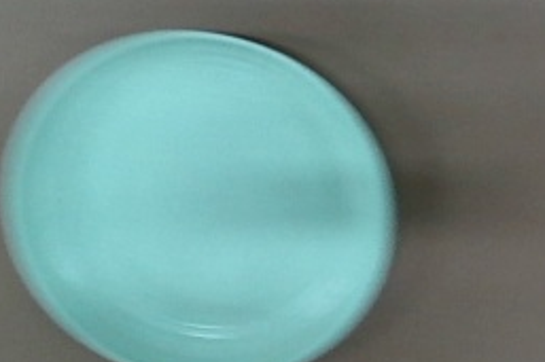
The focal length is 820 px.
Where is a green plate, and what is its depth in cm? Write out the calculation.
Location: (196, 189)
Endpoints: (1, 207), (393, 207)
Size in the image = 393 − 1 = 392 px
Physical size ≈ 20.1 cm
Depth = focal length × physical size ÷ size in the image = 820 × 20.1 ÷ 392 = 42.0 cm
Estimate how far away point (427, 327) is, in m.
0.472
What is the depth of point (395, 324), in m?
0.471
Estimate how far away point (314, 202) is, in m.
0.443
